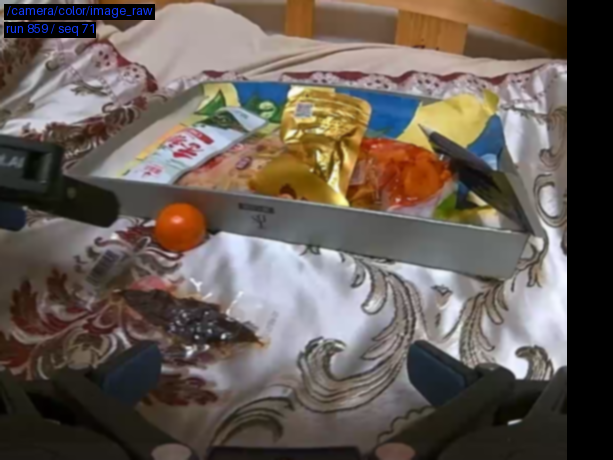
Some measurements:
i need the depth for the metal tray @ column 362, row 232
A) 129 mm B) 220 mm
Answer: B
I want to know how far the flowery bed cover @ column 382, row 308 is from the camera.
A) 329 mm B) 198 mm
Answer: B
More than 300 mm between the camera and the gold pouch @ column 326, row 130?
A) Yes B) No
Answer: B
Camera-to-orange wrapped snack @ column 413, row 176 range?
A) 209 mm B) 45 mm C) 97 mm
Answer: A
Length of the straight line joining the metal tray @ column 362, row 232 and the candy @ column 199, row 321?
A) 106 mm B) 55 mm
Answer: A
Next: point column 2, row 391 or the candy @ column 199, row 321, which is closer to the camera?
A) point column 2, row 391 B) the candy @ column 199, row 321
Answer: A
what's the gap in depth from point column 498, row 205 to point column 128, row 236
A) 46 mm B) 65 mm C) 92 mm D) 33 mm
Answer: A
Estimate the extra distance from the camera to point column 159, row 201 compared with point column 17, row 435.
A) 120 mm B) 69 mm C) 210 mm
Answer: C
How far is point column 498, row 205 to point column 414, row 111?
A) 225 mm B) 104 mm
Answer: A
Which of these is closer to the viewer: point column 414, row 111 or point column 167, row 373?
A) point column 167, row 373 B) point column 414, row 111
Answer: A
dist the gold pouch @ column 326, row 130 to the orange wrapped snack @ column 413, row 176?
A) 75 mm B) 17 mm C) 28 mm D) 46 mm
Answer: A
